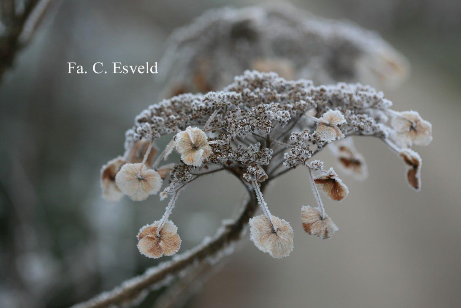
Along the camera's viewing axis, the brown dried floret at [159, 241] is nine inches out.
